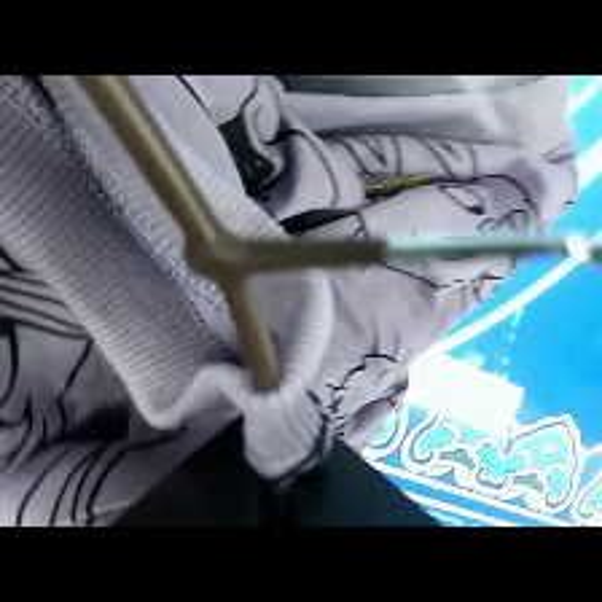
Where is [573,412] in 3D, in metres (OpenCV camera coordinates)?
(0.245, 0.062, 0.486)

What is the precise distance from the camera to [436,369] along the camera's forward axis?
0.43 meters

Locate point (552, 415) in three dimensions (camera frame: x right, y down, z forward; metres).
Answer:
(0.226, 0.063, 0.481)

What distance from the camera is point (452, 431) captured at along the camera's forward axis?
1.497 ft

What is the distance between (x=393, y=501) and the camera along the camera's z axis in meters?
0.13

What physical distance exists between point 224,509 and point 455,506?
399 mm

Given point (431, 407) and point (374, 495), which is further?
point (431, 407)

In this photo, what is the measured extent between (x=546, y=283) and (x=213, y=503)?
0.39 meters

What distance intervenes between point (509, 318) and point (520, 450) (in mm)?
113

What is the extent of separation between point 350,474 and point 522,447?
1.290 feet

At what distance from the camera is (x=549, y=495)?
0.51 meters

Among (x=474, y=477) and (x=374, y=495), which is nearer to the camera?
(x=374, y=495)

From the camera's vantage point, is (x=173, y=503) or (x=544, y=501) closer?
(x=173, y=503)

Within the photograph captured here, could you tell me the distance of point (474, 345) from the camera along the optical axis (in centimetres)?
43.9

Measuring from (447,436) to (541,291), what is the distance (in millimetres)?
124

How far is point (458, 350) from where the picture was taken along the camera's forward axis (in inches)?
17.14

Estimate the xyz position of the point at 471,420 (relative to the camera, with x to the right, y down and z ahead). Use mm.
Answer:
(156, 64, 459)

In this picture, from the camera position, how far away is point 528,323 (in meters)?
0.45

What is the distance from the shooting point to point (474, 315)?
1.412ft

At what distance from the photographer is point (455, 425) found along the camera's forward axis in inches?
17.95
